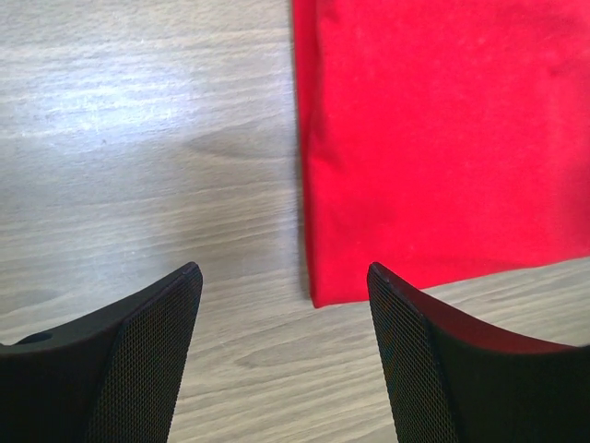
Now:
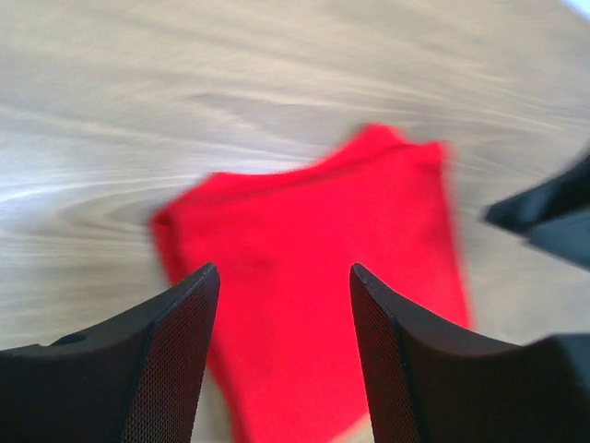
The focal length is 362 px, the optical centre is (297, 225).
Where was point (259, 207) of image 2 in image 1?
out of view
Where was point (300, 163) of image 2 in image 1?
out of view
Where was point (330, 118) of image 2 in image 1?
out of view
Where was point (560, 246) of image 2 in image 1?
out of view
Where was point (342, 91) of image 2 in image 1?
out of view
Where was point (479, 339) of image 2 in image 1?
on the gripper
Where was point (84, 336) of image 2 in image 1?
on the gripper
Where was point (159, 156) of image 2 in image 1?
out of view
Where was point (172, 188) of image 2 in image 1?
out of view
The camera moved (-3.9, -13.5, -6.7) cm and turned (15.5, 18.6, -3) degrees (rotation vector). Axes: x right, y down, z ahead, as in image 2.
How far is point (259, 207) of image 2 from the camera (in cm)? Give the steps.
Same point in image 1: out of view, so can't triangulate
Estimated depth ≈ 26.1 cm
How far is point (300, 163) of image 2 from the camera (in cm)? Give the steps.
Same point in image 1: out of view, so can't triangulate
Estimated depth ≈ 28.3 cm
